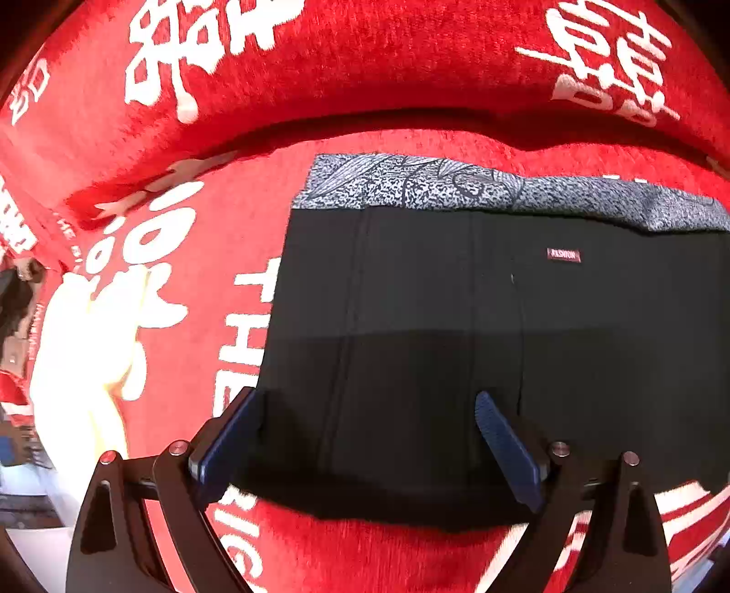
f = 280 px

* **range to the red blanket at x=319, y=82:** 15 centimetres
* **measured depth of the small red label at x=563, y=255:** 11 centimetres
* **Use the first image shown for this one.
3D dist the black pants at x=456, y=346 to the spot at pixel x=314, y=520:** 10 centimetres
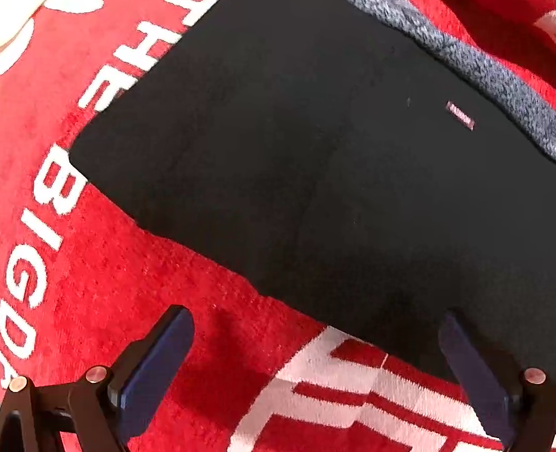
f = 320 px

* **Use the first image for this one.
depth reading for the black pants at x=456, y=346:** 11 centimetres
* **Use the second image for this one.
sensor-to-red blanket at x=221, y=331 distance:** 14 centimetres
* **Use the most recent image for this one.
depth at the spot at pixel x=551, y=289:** 15 centimetres
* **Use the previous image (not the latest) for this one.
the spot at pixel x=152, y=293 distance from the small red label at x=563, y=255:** 28 centimetres
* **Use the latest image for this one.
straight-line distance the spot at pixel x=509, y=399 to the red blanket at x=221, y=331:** 12 centimetres
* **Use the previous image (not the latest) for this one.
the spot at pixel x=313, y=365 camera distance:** 12 centimetres
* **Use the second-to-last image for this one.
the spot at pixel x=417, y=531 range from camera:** 10 centimetres
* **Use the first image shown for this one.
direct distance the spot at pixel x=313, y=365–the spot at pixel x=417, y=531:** 9 centimetres
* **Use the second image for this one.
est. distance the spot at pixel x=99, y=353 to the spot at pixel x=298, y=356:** 10 centimetres
